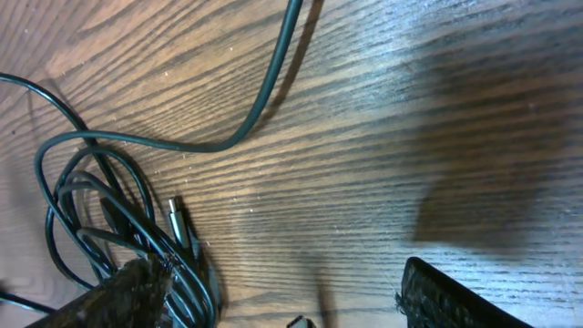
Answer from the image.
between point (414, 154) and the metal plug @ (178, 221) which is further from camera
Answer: The metal plug @ (178, 221).
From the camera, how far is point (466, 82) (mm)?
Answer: Approx. 85 millimetres.
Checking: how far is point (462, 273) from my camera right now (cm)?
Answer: Approx. 10 centimetres.
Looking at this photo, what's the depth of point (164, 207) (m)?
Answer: Approx. 0.17 metres.
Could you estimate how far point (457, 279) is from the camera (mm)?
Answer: Approx. 105 millimetres.
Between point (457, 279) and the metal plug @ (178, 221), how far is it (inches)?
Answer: Approx. 5 inches.
